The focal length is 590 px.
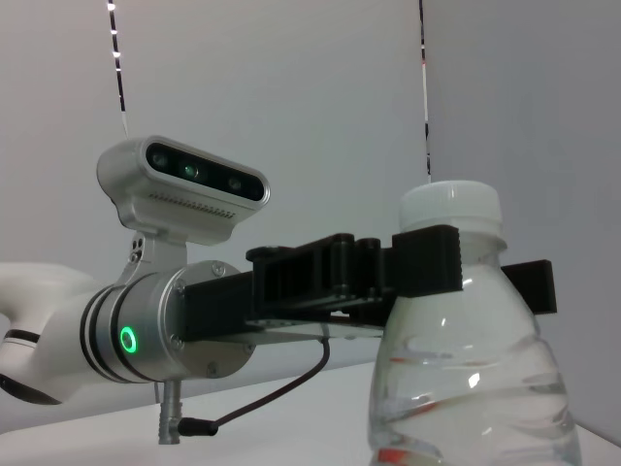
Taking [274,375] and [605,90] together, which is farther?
[274,375]

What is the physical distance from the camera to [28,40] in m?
0.67

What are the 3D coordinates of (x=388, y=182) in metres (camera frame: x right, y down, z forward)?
(0.100, -0.074, 0.822)

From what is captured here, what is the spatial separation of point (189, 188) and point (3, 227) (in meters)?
0.51

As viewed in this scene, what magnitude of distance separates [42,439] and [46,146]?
332mm

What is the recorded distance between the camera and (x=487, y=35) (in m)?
0.69

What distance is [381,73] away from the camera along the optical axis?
801mm

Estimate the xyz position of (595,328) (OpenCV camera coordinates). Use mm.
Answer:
(271, 91, 578)

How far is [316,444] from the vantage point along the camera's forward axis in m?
0.61

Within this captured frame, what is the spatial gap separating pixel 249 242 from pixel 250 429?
0.24 m

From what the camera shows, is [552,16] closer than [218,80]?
Yes

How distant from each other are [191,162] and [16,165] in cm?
50.5

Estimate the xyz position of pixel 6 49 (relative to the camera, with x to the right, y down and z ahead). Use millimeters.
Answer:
(-346, -207, 660)

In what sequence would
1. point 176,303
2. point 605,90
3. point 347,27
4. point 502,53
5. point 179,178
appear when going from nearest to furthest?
1. point 176,303
2. point 179,178
3. point 605,90
4. point 502,53
5. point 347,27

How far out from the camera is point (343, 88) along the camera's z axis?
78.8 cm

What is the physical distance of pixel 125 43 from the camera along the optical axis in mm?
703

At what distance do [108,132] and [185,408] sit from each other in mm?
347

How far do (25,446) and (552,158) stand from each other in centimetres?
64.3

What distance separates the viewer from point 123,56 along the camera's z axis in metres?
0.70

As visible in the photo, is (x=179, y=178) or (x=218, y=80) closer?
(x=179, y=178)

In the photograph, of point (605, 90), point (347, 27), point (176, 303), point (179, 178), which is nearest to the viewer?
point (176, 303)

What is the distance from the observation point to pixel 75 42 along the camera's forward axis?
2.238 ft

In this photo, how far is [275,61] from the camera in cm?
75.7
